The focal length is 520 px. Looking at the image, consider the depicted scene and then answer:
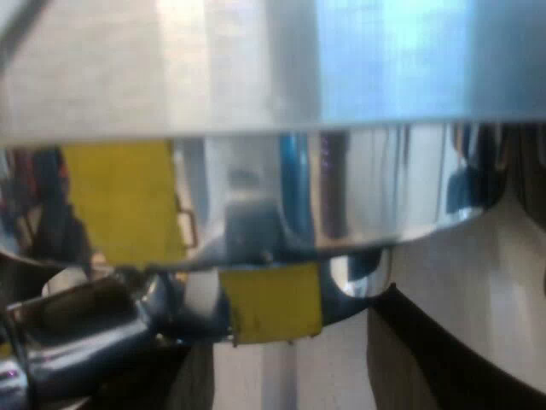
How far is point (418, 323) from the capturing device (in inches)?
3.82

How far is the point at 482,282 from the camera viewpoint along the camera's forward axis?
0.163 m

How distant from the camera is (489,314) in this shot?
6.46 inches

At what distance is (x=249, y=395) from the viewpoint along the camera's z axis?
0.575ft

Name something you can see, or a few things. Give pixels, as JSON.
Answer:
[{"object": "yellow label", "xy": [271, 301]}]

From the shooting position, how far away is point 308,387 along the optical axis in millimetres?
172

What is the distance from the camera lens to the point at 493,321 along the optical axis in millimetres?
164
